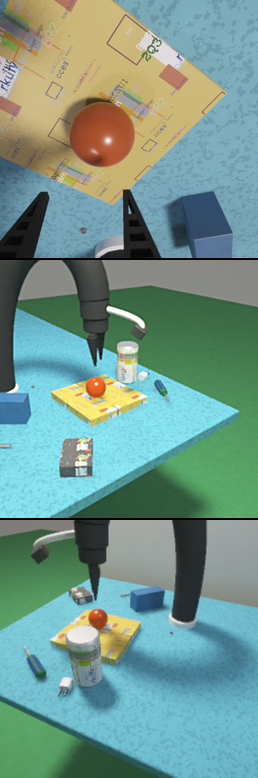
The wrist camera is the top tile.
Robot, how far forward along the approach axis is the ball located at 101,134 from your fingertips in cm? No need to be exact. 5
Robot, how far forward along the approach axis is the nut located at 83,230 from your fingertips in cm? No need to be exact. 11
Robot, how far forward along the approach axis is the block located at 206,227 from your fingertips in cm? No need to be exact. 6
Robot, how far forward along the approach axis is the box located at 73,73 from your fingertips in cm? No need to be exact. 10
